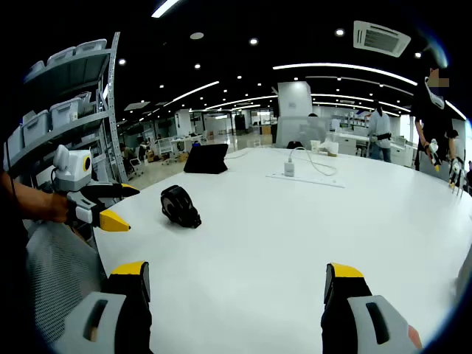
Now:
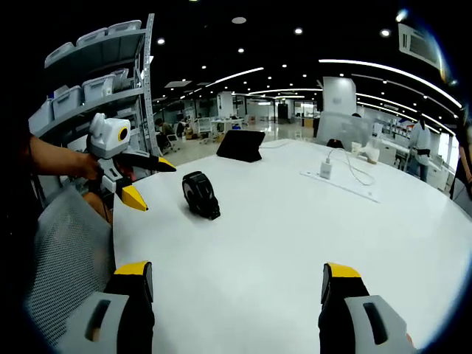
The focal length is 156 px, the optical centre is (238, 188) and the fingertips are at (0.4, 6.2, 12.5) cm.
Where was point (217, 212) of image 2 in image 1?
[198, 220]
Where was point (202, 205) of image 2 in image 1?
[183, 216]
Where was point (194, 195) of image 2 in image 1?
[175, 208]
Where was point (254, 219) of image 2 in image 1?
[234, 221]
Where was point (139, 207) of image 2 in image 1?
[121, 228]
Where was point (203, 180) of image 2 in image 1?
[182, 192]
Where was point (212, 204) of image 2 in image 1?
[192, 214]
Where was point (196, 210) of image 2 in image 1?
[178, 221]
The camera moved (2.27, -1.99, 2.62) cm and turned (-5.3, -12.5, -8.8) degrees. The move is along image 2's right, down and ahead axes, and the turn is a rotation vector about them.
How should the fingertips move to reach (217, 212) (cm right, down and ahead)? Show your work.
Match in image 1: (198, 220)
Lens distortion: too large to triangulate
Depth ≈ 32.8 cm
Right of the camera = (x − centre x) × depth ÷ focal length = (217 − 238) × 32.8 ÷ 156 = -4.4 cm
Down from the camera = (y − centre y) × depth ÷ focal length = (212 − 188) × 32.8 ÷ 156 = 5.0 cm
From the fingertips = (right, down, depth) − fingertips = (-4.4, 5.0, 32.8) − (0.4, 6.2, 12.5) = (-4.8, -1.2, 20.3) cm
Between the fingers? no
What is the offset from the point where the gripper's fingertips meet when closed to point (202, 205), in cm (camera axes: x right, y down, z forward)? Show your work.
Match in image 1: (183, 216)
Lens distortion: too large to triangulate
Depth ≈ 31.6 cm
Right of the camera ≈ -7.4 cm
Down from the camera ≈ 3.6 cm
From the fingertips = (right, down, depth) − fingertips = (-7.4, 3.6, 31.6) − (0.4, 6.2, 12.5) = (-7.8, -2.6, 19.1) cm
Between the fingers? no
